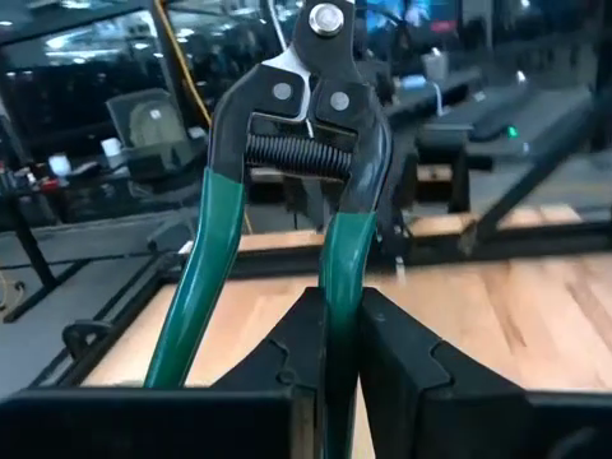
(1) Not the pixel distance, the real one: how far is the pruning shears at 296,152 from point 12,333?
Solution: 285.6 centimeters.
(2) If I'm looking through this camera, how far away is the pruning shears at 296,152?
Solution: 10.5 centimeters.
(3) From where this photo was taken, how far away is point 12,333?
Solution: 232.1 centimeters.
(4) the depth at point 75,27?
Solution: 326.1 centimeters.
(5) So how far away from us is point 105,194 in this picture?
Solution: 362.4 centimeters.
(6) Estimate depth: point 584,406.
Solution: 3.5 centimeters.
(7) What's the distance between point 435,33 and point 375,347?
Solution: 150.0 centimeters.
